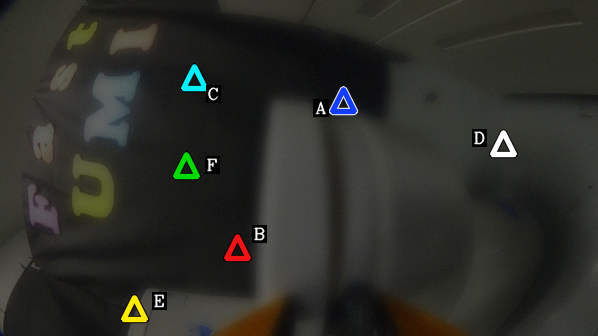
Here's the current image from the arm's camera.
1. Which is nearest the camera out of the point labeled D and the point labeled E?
The point labeled D is closer to the camera.
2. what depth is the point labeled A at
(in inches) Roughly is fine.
40 inches from the camera.
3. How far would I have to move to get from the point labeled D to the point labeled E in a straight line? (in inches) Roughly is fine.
Roughly 62 inches in a straight line.
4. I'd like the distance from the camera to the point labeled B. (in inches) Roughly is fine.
It's about 40 inches away.
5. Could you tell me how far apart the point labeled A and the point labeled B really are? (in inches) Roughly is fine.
Just about 31 inches.
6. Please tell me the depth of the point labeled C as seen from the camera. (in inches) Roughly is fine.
Its depth is about 37 inches.
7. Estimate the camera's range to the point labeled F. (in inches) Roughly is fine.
Estimated at 39 inches.
